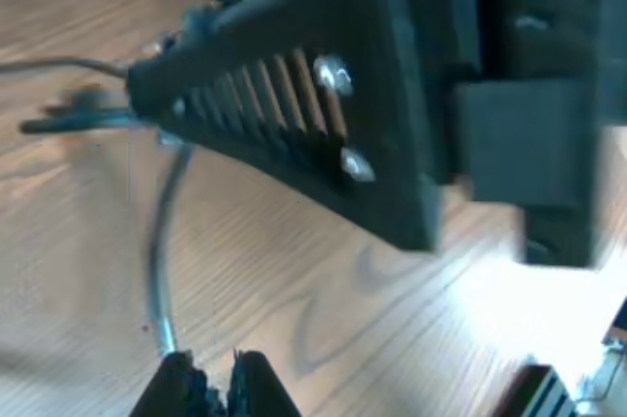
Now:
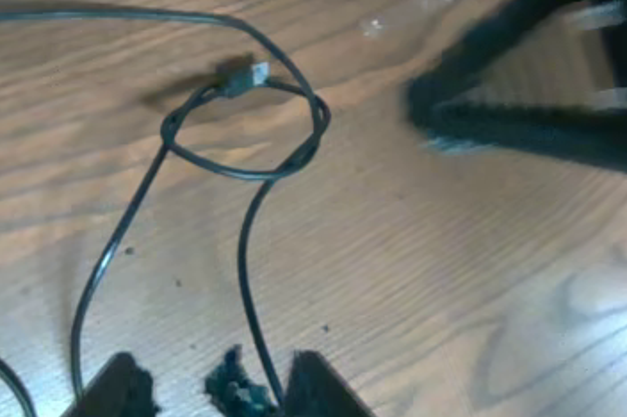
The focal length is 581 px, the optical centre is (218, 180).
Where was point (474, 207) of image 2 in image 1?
[272, 198]
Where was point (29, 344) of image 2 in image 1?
out of view
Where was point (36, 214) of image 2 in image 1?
out of view
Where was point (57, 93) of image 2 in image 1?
out of view
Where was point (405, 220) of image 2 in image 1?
[209, 218]
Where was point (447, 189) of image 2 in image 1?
[245, 186]
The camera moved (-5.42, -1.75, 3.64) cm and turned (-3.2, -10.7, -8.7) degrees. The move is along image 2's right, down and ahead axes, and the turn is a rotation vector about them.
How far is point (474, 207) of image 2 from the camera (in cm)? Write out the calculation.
Same point in image 1: (272, 198)
Lens distortion: small
Corrected for the turn = (272, 198) rotated by (3.2, 10.7, 8.7) degrees = (383, 182)
Parallax in x = 383 - 474 = -91 px
Pixels from centre = 383 - 218 = 165 px
Depth = (focal length × move right - pixels from centre × move ahead) / parallax = (581 × (-5.42) - 165 × 3.64) / (-91) = (-3149.02 - 600.6) / (-91) = -3749.62 / (-91) = 41.2 cm
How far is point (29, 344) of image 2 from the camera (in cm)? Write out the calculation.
Same point in image 1: out of view, so can't triangulate
Estimated depth ≈ 29.3 cm
